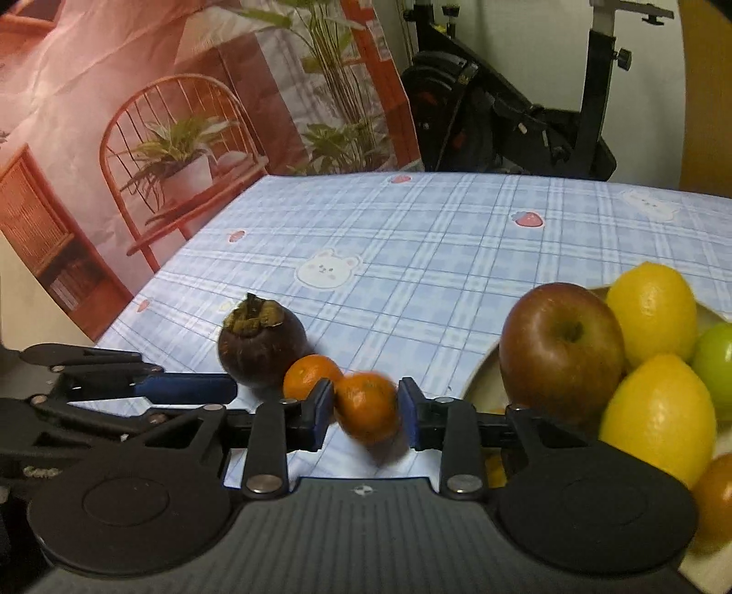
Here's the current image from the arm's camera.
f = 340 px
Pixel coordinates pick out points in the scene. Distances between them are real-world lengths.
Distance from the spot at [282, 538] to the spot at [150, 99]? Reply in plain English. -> Around 93.2 cm, point to point.
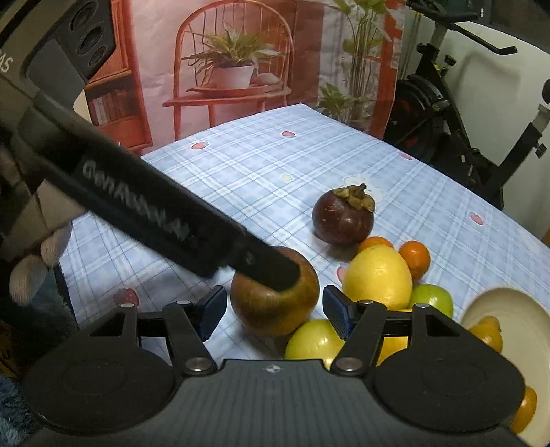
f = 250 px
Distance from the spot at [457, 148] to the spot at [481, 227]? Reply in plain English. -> Around 57.4 cm, point to point.
